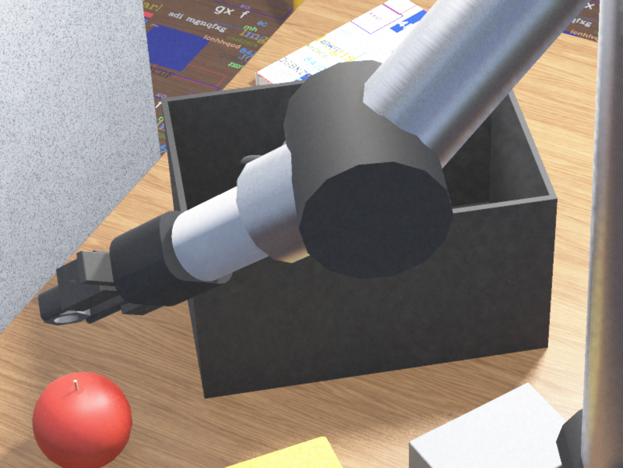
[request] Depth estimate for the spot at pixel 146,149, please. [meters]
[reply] 2.4
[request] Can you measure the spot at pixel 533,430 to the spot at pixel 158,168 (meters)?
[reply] 0.5
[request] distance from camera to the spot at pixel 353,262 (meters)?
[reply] 1.0
